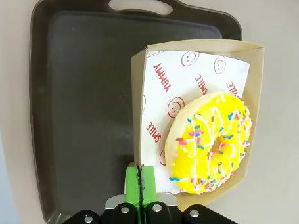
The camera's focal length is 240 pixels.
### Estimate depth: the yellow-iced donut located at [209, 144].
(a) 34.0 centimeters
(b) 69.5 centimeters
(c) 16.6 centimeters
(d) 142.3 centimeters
c

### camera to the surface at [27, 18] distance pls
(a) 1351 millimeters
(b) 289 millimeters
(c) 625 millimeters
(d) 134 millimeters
b

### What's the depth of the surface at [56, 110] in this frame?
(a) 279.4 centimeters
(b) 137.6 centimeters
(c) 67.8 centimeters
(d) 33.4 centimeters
d

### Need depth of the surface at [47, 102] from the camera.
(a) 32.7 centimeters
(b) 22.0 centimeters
a

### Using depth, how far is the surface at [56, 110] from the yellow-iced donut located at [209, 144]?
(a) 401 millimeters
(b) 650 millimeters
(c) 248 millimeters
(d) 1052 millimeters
c

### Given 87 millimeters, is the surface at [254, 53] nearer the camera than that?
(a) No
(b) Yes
a

